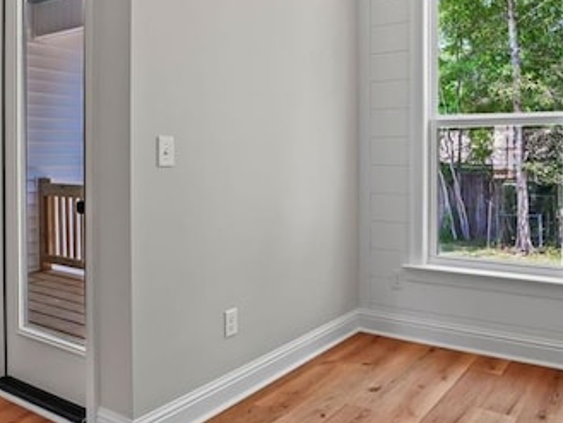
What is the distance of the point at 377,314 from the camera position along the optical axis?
340cm

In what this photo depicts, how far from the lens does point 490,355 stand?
2.92 meters

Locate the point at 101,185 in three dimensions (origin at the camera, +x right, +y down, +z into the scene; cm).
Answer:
(-68, -11, 218)

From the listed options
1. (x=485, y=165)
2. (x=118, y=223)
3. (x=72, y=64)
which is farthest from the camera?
(x=485, y=165)

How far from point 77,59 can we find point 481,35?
86.8 inches

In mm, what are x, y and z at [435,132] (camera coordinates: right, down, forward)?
(987, -503, 3154)

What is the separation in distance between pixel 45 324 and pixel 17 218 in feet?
1.70

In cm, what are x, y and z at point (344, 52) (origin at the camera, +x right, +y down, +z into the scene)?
(42, -103, 325)

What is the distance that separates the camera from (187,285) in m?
2.33

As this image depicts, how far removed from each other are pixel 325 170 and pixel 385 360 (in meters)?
1.17

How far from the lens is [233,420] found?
2.40 m

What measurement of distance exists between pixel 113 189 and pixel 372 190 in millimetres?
1755

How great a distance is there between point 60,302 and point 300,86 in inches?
62.8

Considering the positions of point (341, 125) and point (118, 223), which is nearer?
point (118, 223)

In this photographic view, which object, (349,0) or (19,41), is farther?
(349,0)

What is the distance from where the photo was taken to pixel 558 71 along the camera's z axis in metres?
2.68

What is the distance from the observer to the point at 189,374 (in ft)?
7.74

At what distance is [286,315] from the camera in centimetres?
289

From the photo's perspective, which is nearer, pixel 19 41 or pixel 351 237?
pixel 19 41

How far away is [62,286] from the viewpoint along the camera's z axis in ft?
8.60

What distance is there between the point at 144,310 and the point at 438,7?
245cm

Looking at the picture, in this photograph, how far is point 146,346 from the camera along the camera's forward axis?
2174 mm

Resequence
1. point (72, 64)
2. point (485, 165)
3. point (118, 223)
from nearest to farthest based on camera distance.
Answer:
point (118, 223), point (72, 64), point (485, 165)
